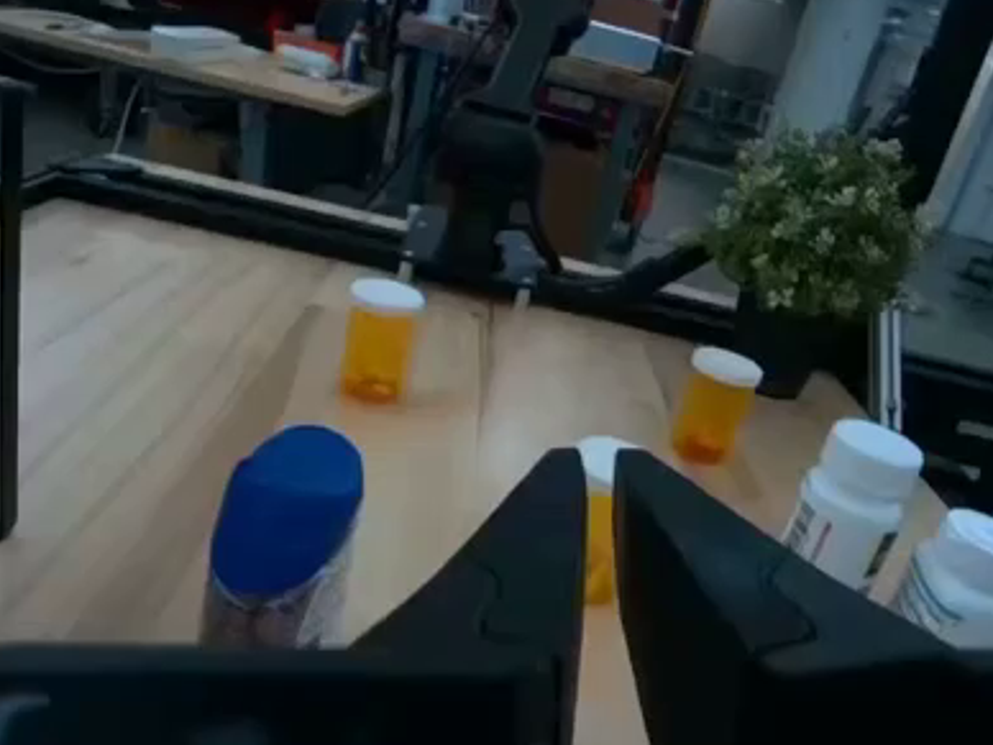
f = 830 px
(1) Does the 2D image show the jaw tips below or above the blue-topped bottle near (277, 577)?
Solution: Above
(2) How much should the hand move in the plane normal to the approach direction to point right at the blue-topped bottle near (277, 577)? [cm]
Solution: Left 8.8 centimetres and down 9.4 centimetres
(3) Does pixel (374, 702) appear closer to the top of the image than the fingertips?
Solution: No
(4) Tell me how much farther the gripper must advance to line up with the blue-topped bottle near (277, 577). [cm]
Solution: Roughly 11.4 centimetres
